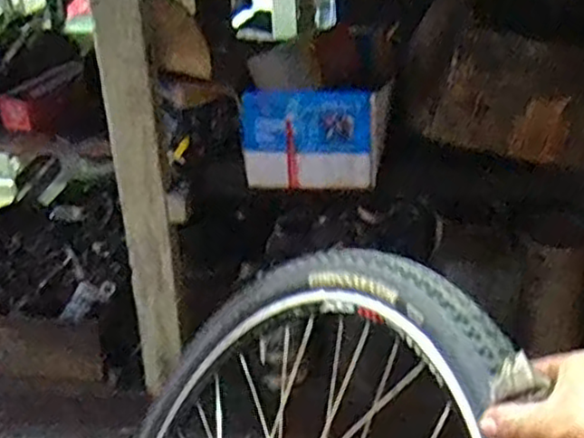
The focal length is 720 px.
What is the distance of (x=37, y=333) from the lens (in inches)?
46.24

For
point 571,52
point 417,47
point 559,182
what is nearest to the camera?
point 571,52

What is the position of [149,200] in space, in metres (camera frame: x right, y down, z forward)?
(-0.203, -0.027, 1.034)

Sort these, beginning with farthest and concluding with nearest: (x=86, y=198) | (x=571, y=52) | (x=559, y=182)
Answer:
(x=86, y=198) > (x=559, y=182) > (x=571, y=52)

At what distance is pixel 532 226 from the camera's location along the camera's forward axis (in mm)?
1119

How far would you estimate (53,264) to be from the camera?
4.084 feet

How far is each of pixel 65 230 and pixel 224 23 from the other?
21.42 inches

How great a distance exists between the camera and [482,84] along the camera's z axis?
0.966 meters

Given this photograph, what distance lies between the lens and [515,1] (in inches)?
34.74

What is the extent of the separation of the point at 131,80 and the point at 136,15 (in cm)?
8.3

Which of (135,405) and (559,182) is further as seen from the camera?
(135,405)

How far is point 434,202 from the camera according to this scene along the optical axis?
118.6cm

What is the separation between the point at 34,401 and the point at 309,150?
66.2 centimetres

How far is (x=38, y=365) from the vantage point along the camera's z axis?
1195 millimetres

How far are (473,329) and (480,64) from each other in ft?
1.570

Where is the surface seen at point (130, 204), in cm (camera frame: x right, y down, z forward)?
(-23.3, -2.0, 104.5)

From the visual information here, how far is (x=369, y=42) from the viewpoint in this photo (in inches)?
47.66

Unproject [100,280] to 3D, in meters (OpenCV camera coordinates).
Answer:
(-0.319, 0.104, 1.207)

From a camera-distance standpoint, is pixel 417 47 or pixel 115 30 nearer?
pixel 115 30

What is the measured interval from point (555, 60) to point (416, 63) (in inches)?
13.09

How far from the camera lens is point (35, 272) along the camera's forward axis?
48.71 inches

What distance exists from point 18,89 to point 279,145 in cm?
48.9
